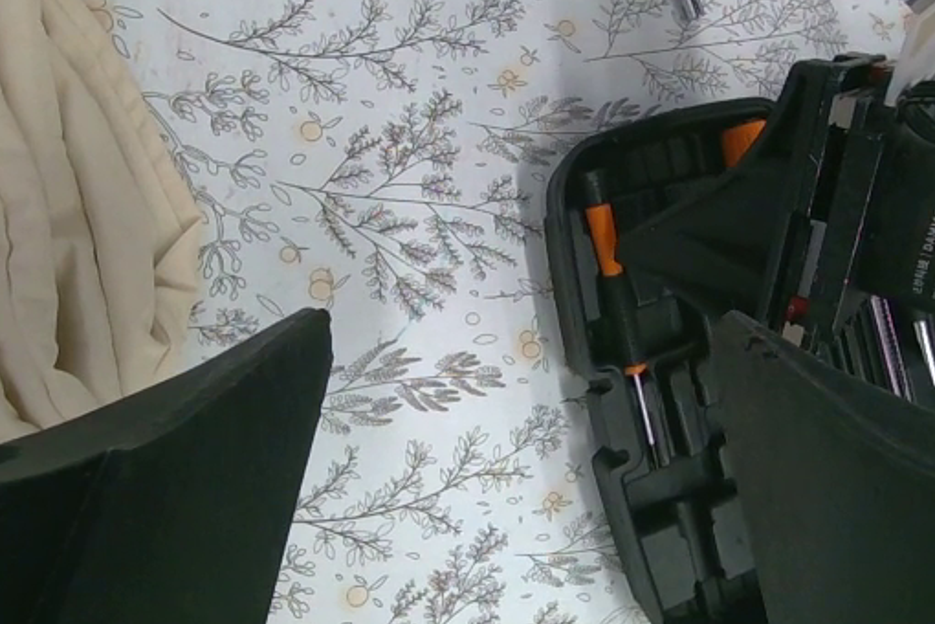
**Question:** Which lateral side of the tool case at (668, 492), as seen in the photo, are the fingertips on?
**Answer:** left

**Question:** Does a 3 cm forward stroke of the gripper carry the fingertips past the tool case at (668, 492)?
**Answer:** no

